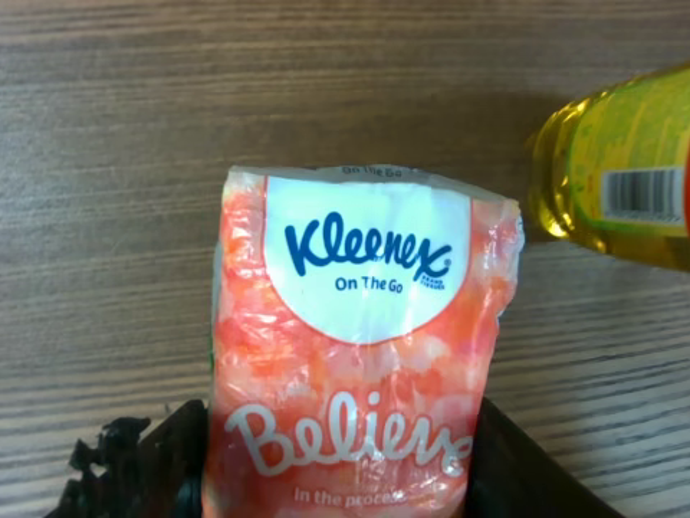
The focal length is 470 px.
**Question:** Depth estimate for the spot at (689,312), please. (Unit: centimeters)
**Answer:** 22cm

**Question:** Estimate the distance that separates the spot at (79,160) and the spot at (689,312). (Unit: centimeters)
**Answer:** 27cm

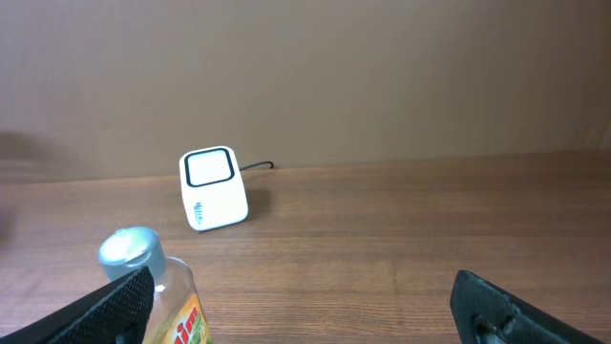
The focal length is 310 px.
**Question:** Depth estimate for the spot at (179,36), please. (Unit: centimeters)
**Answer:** 54cm

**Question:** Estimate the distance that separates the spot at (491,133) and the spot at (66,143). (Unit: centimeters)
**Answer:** 86cm

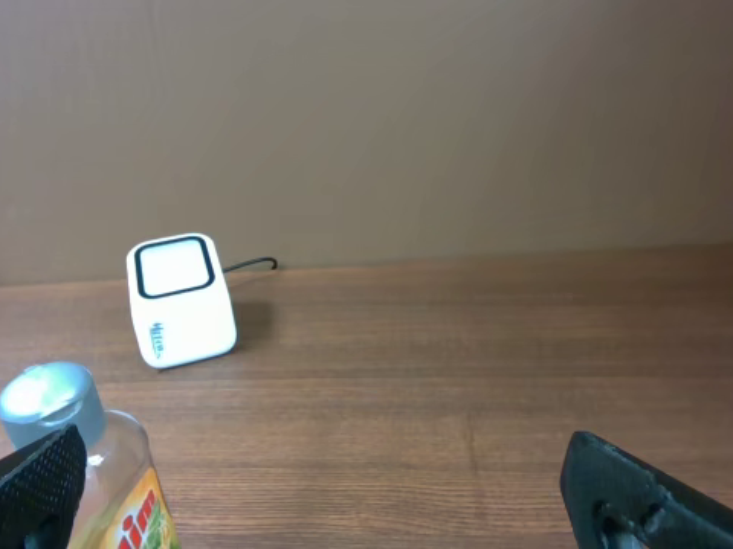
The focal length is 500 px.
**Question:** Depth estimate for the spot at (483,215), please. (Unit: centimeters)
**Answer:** 60cm

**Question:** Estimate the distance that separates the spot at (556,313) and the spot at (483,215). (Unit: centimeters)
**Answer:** 15cm

